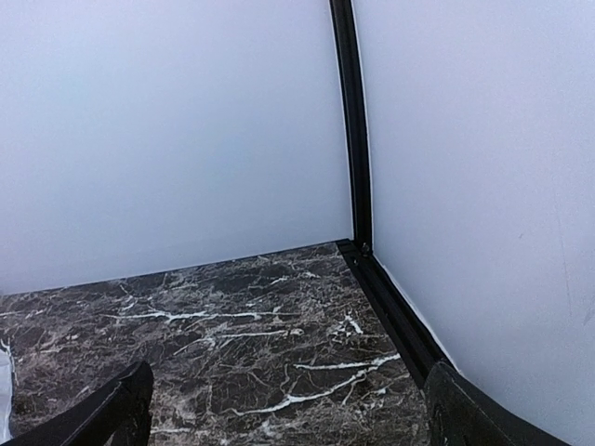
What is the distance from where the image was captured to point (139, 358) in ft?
1.18

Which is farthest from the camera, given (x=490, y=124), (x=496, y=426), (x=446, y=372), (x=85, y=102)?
(x=85, y=102)

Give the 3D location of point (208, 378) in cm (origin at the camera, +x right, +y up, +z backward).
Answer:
(-9.0, -17.4, -32.2)

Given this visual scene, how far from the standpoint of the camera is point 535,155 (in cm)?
17.6

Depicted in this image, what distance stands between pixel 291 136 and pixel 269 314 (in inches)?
11.95

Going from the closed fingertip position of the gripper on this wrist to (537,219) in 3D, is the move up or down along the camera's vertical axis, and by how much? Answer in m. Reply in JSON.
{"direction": "up", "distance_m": 0.055}

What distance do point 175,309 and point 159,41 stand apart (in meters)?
0.44

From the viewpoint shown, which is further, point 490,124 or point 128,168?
point 128,168

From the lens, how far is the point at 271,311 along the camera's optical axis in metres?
0.42

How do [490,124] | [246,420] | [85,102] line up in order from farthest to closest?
1. [85,102]
2. [246,420]
3. [490,124]

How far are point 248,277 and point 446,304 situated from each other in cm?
30.7

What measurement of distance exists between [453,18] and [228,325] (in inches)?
17.31

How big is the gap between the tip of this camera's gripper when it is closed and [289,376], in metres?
0.25

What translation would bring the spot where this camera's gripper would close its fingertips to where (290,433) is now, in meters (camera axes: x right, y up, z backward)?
(0.001, -0.141, -0.156)

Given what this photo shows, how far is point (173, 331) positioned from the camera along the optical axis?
405 millimetres

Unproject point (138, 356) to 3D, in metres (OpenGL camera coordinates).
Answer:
(-0.198, -0.174, -0.360)

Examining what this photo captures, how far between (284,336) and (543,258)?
295mm

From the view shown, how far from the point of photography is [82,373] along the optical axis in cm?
33.0

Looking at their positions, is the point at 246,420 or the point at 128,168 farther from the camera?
the point at 128,168

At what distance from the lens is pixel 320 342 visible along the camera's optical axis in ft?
1.17

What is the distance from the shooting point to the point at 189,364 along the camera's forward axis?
0.34 metres

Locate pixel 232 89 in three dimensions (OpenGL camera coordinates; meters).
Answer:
(-0.095, 0.226, -0.499)

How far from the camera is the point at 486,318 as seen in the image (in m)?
0.26

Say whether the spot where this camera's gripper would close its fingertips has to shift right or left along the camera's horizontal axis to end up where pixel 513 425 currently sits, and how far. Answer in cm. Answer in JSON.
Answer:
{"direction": "right", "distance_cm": 5.3}

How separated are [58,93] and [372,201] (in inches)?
24.60

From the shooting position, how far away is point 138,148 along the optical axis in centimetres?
51.1

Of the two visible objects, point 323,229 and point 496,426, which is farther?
point 323,229
